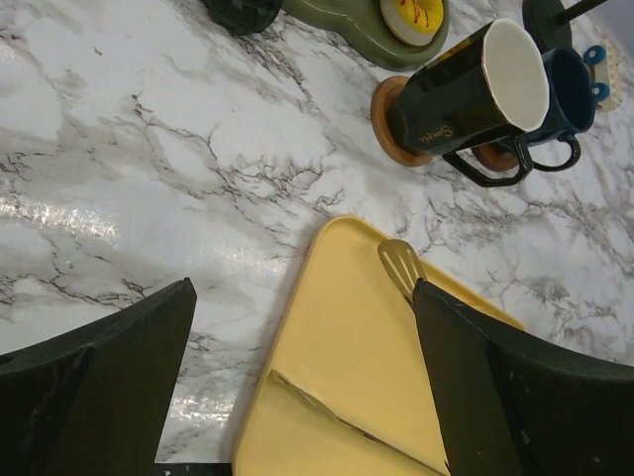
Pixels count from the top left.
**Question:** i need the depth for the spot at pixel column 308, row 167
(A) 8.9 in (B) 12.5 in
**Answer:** B

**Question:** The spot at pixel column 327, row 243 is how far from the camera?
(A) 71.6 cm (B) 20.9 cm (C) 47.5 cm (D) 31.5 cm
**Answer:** D

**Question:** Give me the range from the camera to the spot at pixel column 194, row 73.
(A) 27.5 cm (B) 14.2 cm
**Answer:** A

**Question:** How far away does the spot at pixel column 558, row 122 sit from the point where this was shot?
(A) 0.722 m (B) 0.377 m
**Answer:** B

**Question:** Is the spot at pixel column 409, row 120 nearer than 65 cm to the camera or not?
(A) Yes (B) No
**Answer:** A

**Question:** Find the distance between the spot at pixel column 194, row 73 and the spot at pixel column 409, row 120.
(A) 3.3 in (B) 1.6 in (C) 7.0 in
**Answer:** C

